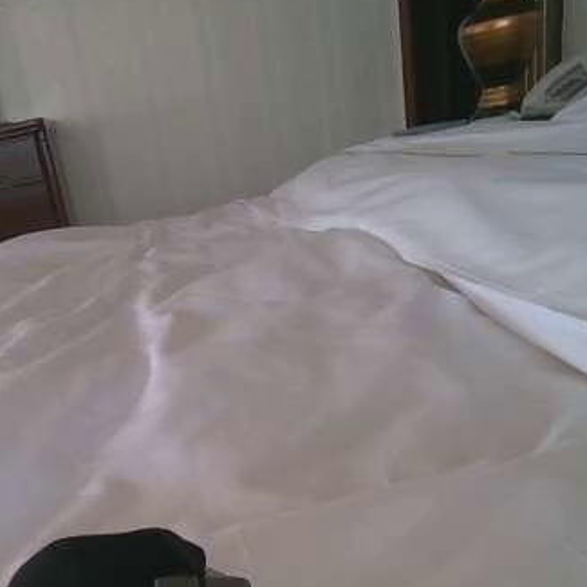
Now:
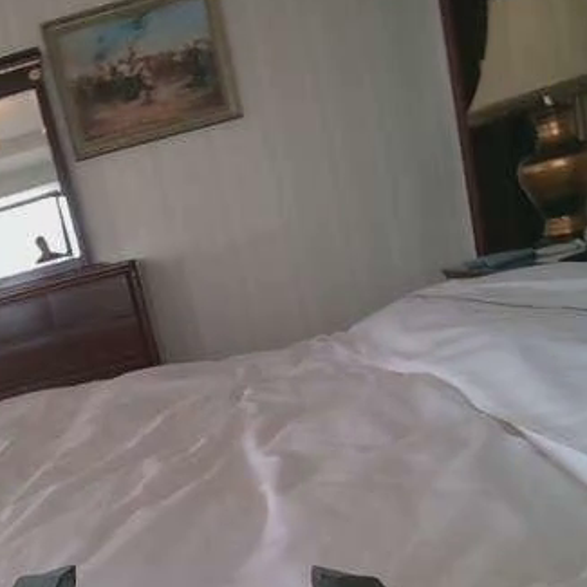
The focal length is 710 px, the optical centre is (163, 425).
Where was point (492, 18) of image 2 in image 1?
out of view
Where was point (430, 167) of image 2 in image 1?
[366, 31]
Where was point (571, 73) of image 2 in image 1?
out of view
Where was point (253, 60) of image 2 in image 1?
out of view
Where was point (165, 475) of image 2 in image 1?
[36, 338]
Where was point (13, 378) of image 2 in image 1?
out of view
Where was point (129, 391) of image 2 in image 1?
[19, 253]
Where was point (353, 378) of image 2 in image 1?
[268, 238]
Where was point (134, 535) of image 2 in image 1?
out of view
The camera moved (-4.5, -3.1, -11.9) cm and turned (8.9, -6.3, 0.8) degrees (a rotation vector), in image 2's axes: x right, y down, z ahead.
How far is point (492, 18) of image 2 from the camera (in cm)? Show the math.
Same point in image 1: out of view, so can't triangulate
Estimated depth ≈ 199.1 cm
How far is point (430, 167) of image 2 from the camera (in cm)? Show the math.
Same point in image 1: (366, 31)
Lens distortion: small
Corrected for the turn = (366, 31) rotated by (-8.9, 6.3, -0.8) degrees = (431, 150)
Disparity in y = 150 − 167 = -17 px
Pixels from centre = 150 − 425 = -275 px
Depth = (focal length × move down − pixels from centre × move ahead) ÷ disparity = (710 × (-3.1) − (-275) × (-11.9)) ÷ (-17) = (-2201 − 3272.5) ÷ (-17) = -5473.5 ÷ (-17) = 322.0 cm
